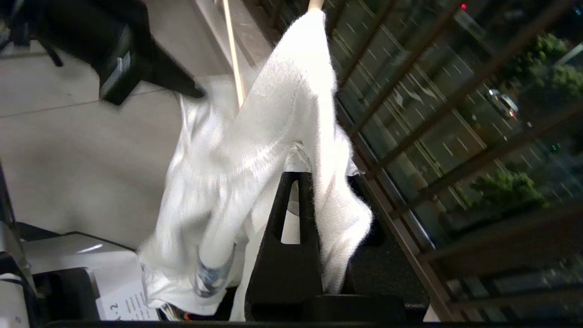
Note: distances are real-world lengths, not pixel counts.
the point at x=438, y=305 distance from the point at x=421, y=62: 23.9 inches
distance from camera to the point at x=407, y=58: 25.4 inches
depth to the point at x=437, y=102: 24.8 inches
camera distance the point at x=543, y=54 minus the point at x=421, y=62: -6.9 inches
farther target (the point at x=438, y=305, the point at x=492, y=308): The point at x=438, y=305
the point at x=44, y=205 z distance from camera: 35.1 inches
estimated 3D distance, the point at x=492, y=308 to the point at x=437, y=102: 18.8 inches
